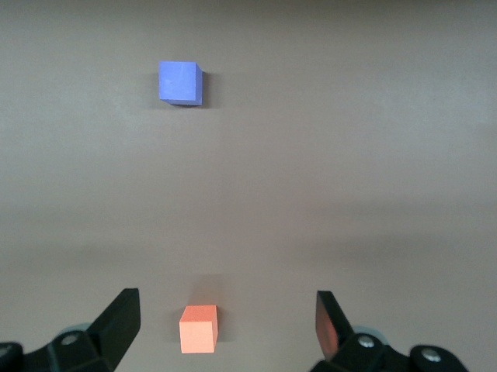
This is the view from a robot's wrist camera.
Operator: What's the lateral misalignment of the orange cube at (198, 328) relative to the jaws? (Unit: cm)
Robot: Left 8.1 centimetres
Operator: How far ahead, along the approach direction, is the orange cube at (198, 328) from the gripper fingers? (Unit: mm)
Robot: 359 millimetres
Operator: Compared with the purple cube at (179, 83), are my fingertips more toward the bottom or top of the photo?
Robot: Bottom
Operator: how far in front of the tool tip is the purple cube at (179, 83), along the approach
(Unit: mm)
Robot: 345 millimetres
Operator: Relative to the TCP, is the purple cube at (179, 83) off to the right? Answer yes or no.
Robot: No
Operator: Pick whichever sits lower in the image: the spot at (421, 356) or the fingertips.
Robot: The spot at (421, 356)
